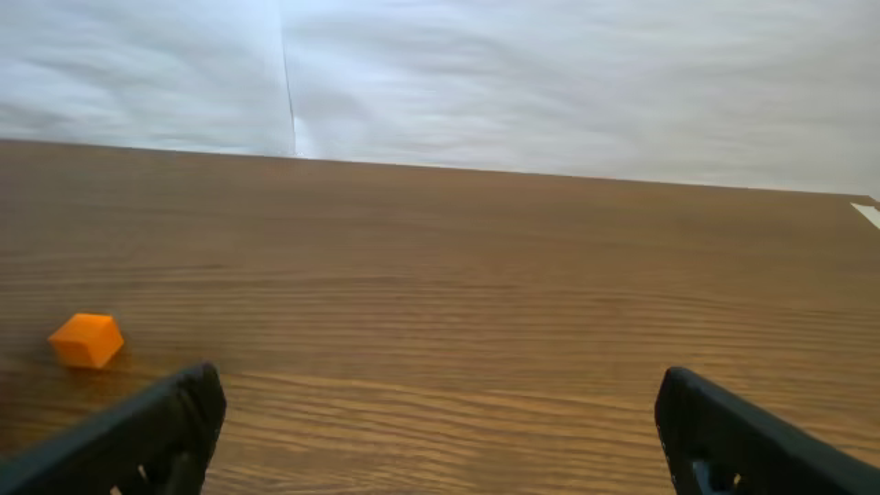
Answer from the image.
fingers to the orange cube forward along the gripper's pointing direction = 16.3 cm
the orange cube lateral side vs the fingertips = Left
